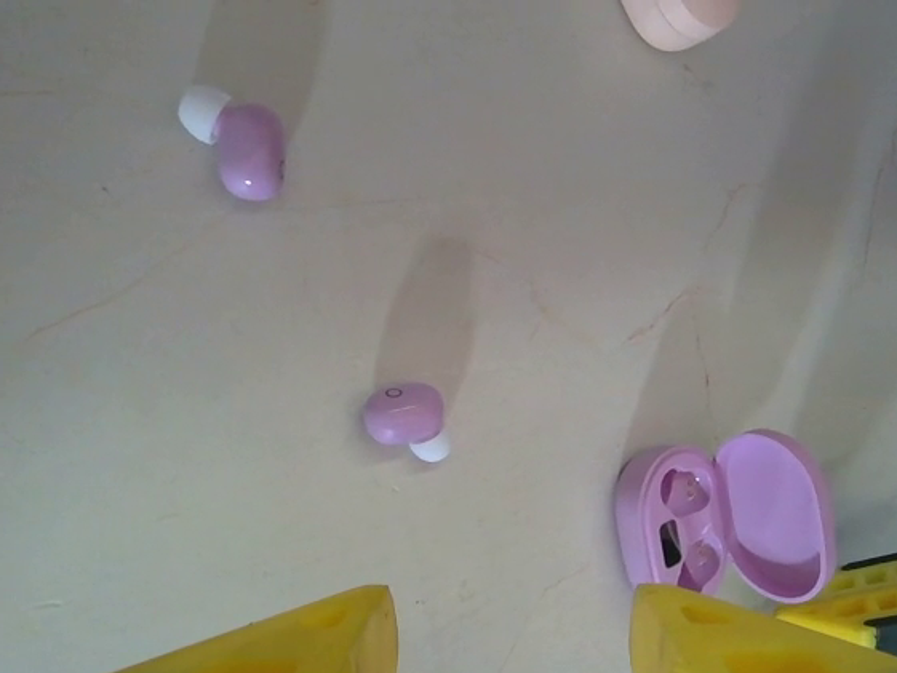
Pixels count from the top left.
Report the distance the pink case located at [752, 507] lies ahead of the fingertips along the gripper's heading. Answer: Still 11.2 centimetres.
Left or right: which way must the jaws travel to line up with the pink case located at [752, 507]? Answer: That's right.
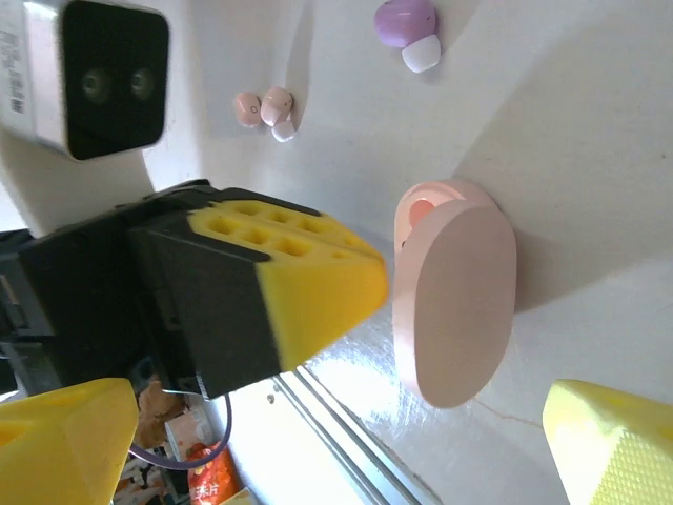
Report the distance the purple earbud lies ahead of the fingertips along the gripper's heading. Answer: Still 7.8 centimetres.
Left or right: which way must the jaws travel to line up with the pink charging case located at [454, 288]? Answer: That's right.
